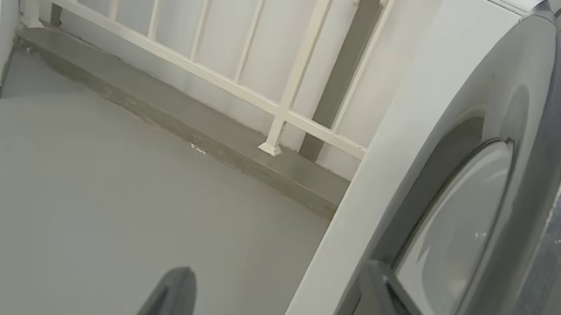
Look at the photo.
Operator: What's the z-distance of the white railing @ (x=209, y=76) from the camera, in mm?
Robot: 1333 mm.
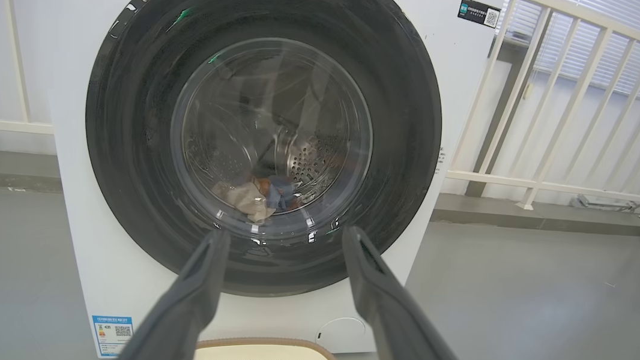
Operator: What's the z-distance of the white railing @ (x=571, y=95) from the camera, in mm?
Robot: 1215 mm.
